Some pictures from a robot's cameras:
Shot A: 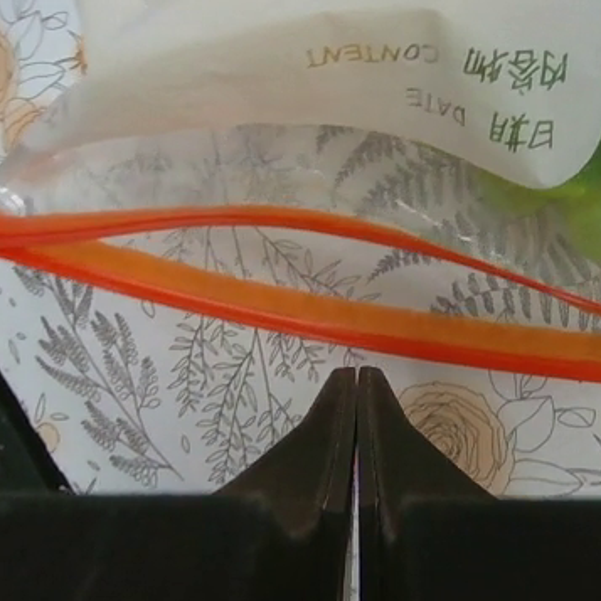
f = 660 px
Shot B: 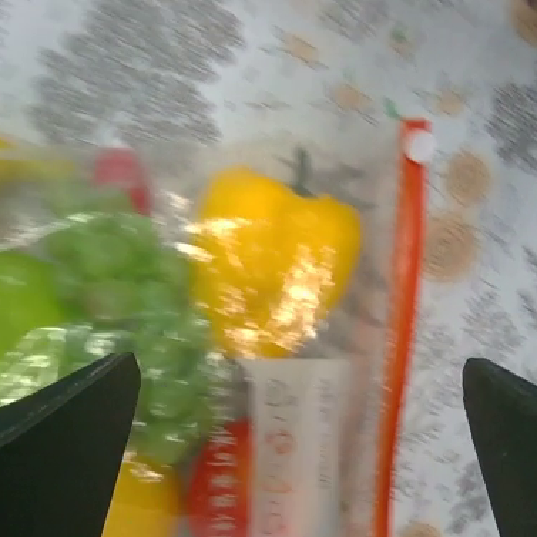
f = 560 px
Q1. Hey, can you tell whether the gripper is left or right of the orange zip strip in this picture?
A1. left

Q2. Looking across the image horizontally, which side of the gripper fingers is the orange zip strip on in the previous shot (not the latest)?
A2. left

